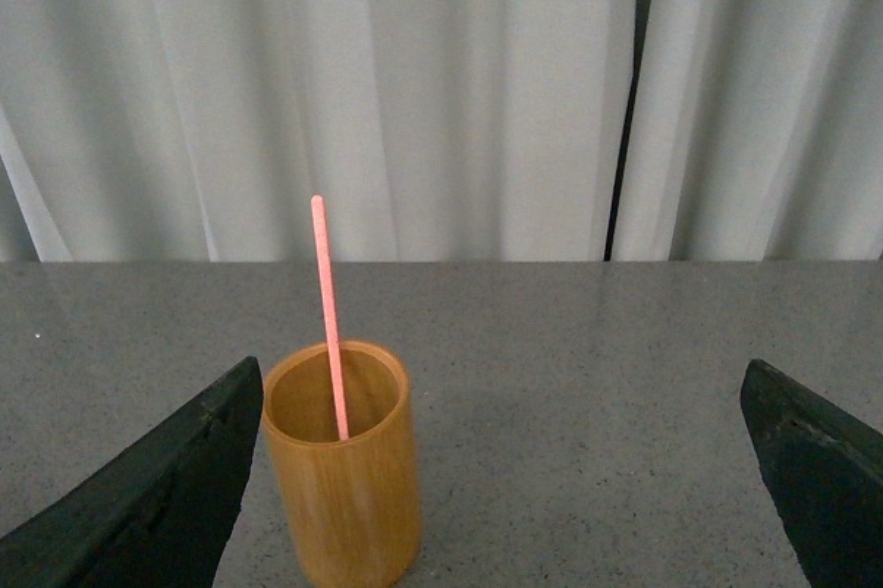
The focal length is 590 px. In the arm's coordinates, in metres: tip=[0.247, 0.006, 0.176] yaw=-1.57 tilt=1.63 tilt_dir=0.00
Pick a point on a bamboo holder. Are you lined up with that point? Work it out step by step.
Bamboo holder: at (345, 502)
Spot straight below the gripper: below the image
Gap right in the image ≈ -0.061 m
Gap up in the image ≈ 0.121 m
Image right, in the arm's axes = (cos(yaw), sin(yaw)) = (cos(-1.57), sin(-1.57)) = (0.001, -1.000)
Image up, in the arm's axes = (-sin(yaw), cos(yaw)) = (1.000, 0.001)
Move = gap right · image right + gap up · image up = -0.061 · (0.001, -1.000) + 0.121 · (1.000, 0.001) = (0.121, 0.061) m
Target = tip + move = (0.247, 0.006) + (0.121, 0.061) = (0.368, 0.067) m
Distance to move = √(0.121² + 0.061²) = 0.136 m
Lined up (within 0.02 m)? 0.136 ≥ 0.02, so no
